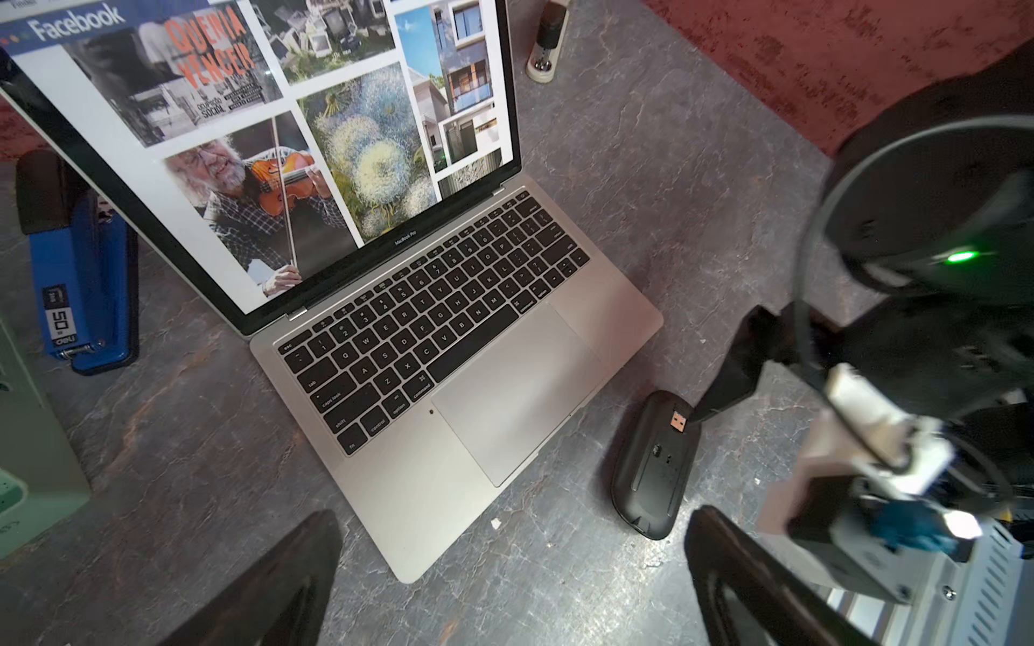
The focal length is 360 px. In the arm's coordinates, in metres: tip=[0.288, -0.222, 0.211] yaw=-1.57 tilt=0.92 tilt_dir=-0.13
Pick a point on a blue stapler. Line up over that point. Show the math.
Blue stapler: pixel (84, 279)
Spot straight below the gripper: (470, 511)
Gap right in the image ~ -0.281 m
Gap up in the image ~ 0.140 m
Image right, in the arm's axes = (cos(yaw), sin(yaw)) = (cos(-1.57), sin(-1.57)) = (0.001, -1.000)
Image up, in the arm's axes = (-sin(yaw), cos(yaw)) = (1.000, 0.001)
Move = gap right * image right + gap up * image up = -0.281 * (0.001, -1.000) + 0.140 * (1.000, 0.001) = (0.140, 0.281) m
Target = tip + move = (0.288, -0.222) + (0.140, 0.281) = (0.428, 0.059) m
Length of the move = sqrt(0.140**2 + 0.281**2) = 0.314 m
Lined up already (within 0.02 m)? 0.314 >= 0.02, so no
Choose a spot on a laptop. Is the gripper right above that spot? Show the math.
Laptop: pixel (504, 385)
Spot straight below the gripper: (470, 511)
Gap right in the image ~ 0.024 m
Gap up in the image ~ 0.090 m
Image right, in the arm's axes = (cos(yaw), sin(yaw)) = (cos(-1.57), sin(-1.57)) = (0.001, -1.000)
Image up, in the arm's axes = (-sin(yaw), cos(yaw)) = (1.000, 0.001)
Move = gap right * image right + gap up * image up = 0.024 * (0.001, -1.000) + 0.090 * (1.000, 0.001) = (0.090, -0.024) m
Target = tip + move = (0.288, -0.222) + (0.090, -0.024) = (0.378, -0.246) m
Length of the move = sqrt(0.090**2 + (-0.024)**2) = 0.093 m
Lined up (within 0.02 m)? 0.093 >= 0.02, so no
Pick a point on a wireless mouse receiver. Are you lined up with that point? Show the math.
Wireless mouse receiver: pixel (678, 420)
Spot straight below the gripper: (470, 511)
Gap right in the image ~ 0.171 m
Gap up in the image ~ 0.064 m
Image right, in the arm's axes = (cos(yaw), sin(yaw)) = (cos(-1.57), sin(-1.57)) = (0.001, -1.000)
Image up, in the arm's axes = (-sin(yaw), cos(yaw)) = (1.000, 0.001)
Move = gap right * image right + gap up * image up = 0.171 * (0.001, -1.000) + 0.064 * (1.000, 0.001) = (0.064, -0.171) m
Target = tip + move = (0.288, -0.222) + (0.064, -0.171) = (0.352, -0.393) m
Length of the move = sqrt(0.064**2 + (-0.171)**2) = 0.183 m
Lined up (within 0.02 m)? 0.183 >= 0.02, so no
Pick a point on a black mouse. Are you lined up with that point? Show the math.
Black mouse: pixel (655, 469)
Spot straight below the gripper: (470, 511)
Gap right in the image ~ 0.142 m
Gap up in the image ~ 0.027 m
Image right, in the arm's axes = (cos(yaw), sin(yaw)) = (cos(-1.57), sin(-1.57)) = (0.001, -1.000)
Image up, in the arm's axes = (-sin(yaw), cos(yaw)) = (1.000, 0.001)
Move = gap right * image right + gap up * image up = 0.142 * (0.001, -1.000) + 0.027 * (1.000, 0.001) = (0.027, -0.142) m
Target = tip + move = (0.288, -0.222) + (0.027, -0.142) = (0.315, -0.364) m
Length of the move = sqrt(0.027**2 + (-0.142)**2) = 0.145 m
Lined up (within 0.02 m)? 0.145 >= 0.02, so no
